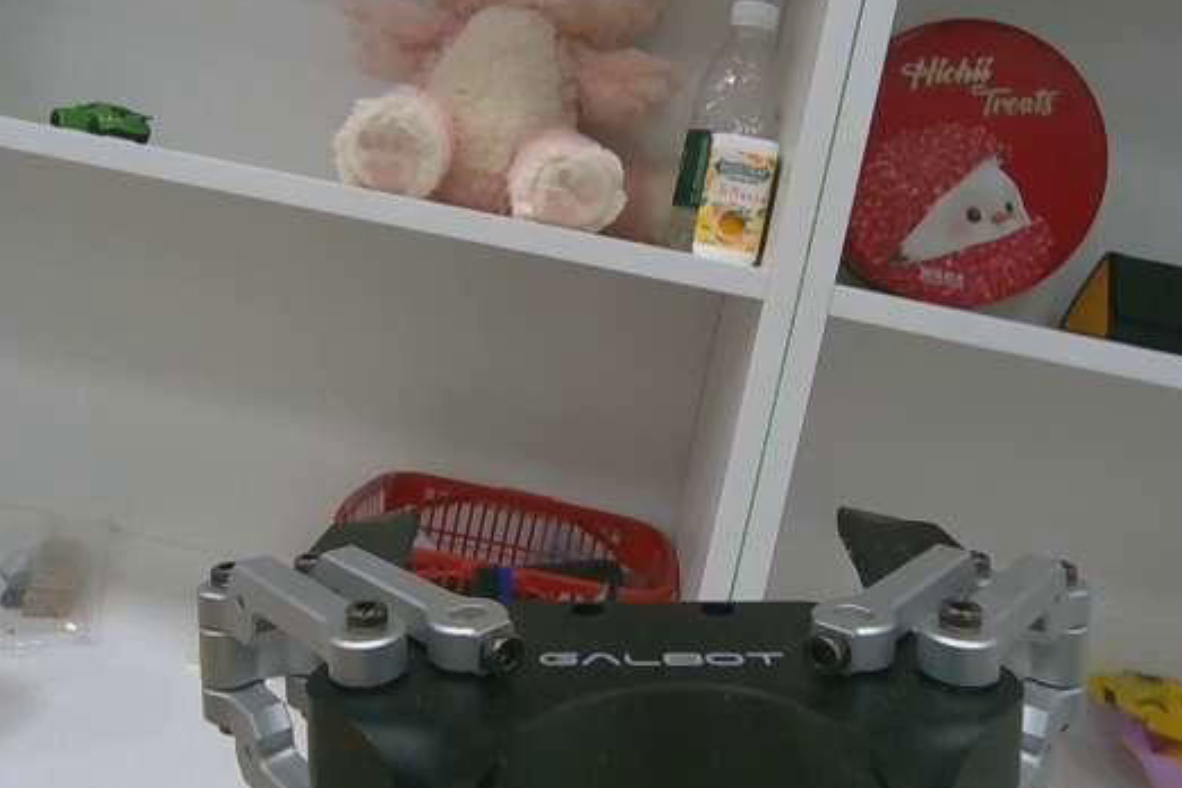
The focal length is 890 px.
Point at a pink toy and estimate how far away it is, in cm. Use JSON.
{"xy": [519, 60], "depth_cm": 63.1}
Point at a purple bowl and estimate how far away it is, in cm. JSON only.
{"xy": [1165, 777], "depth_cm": 64.6}
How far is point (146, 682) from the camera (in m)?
0.58
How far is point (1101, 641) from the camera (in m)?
0.76
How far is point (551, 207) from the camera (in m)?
0.56
